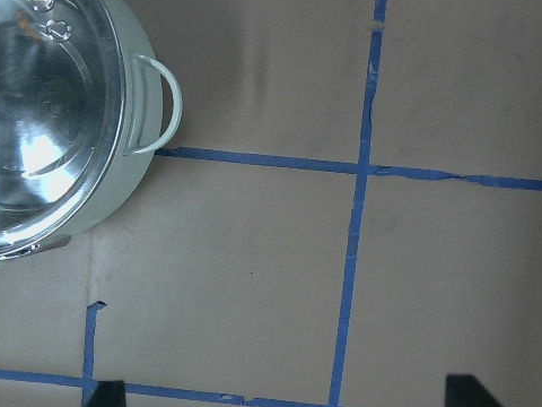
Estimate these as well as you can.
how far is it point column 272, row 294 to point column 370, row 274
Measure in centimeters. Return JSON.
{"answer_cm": 10}

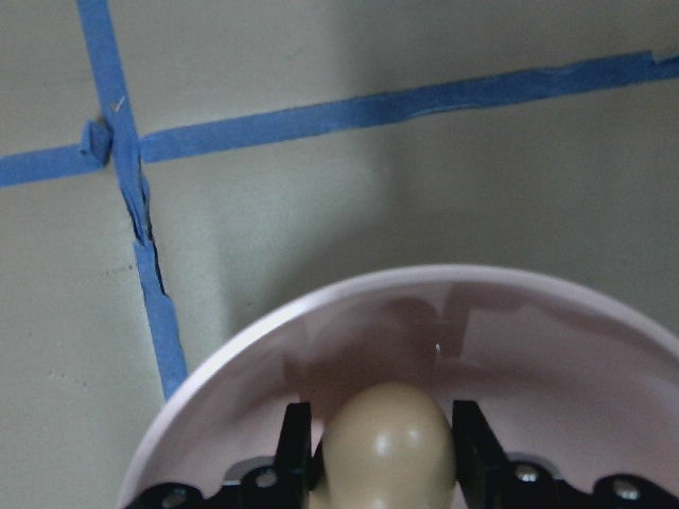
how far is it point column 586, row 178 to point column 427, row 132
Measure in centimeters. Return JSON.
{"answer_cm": 6}

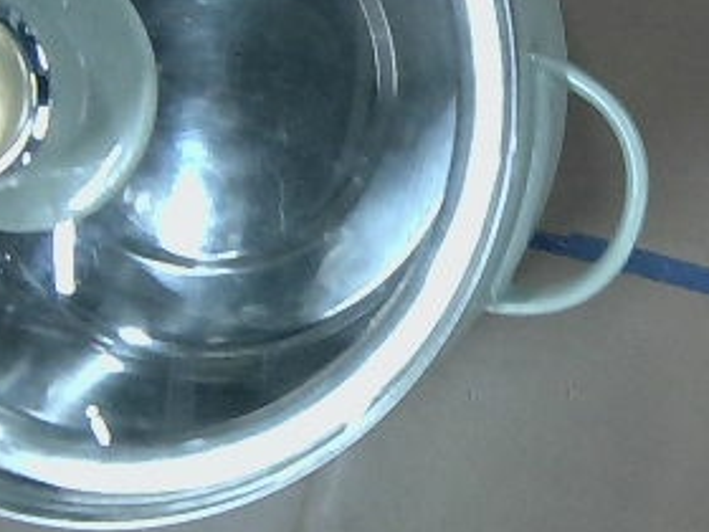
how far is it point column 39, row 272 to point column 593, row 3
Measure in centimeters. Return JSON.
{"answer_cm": 22}

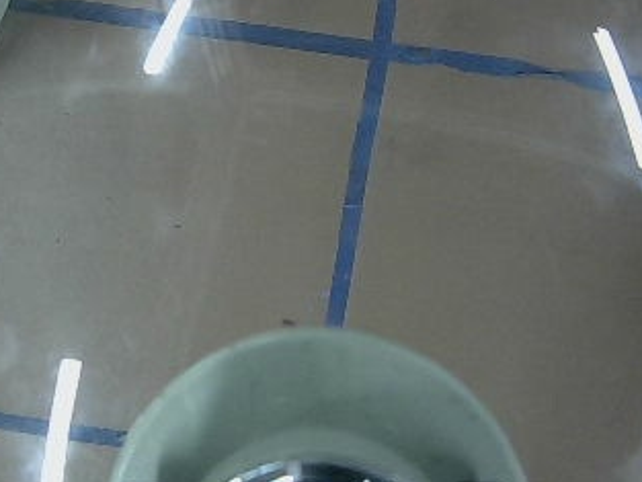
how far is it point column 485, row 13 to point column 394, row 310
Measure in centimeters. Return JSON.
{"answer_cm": 16}

